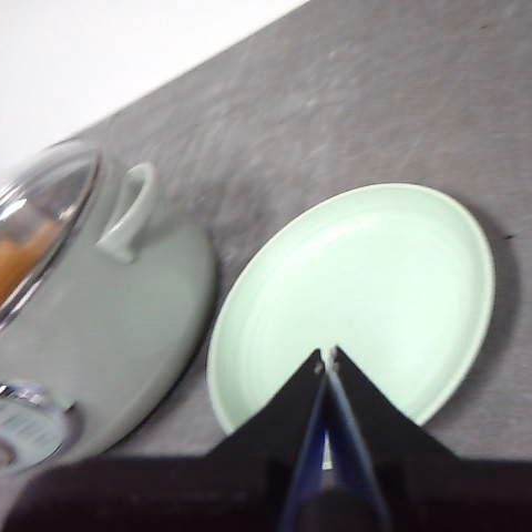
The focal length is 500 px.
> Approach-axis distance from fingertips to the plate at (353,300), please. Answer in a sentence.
The plate at (353,300) is 19.0 centimeters ahead.
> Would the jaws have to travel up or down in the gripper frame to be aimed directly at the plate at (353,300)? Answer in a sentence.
It's down in the gripper's frame.
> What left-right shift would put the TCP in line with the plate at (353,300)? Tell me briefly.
1.7 centimeters to the right or so.
